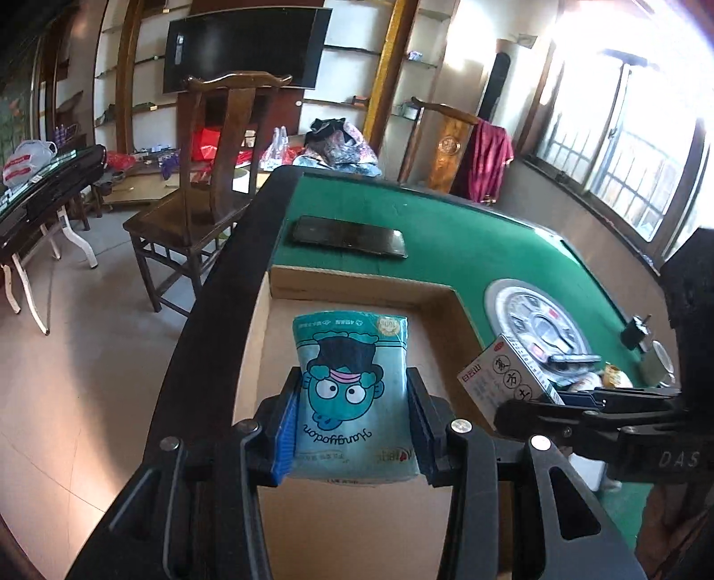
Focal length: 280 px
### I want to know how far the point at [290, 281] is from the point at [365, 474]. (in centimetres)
My estimate is 21.2 cm.

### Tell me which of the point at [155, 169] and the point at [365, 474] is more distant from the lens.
The point at [155, 169] is farther.

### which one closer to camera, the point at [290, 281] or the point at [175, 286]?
It's the point at [290, 281].

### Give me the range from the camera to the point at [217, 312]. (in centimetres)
It's about 24.0 cm away.

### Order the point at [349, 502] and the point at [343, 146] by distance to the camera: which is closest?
The point at [349, 502] is closer.

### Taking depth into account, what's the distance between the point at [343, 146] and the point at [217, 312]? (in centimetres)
Best guess: 161.7 cm.

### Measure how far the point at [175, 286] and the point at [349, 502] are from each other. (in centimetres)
Approximately 133.2 cm.

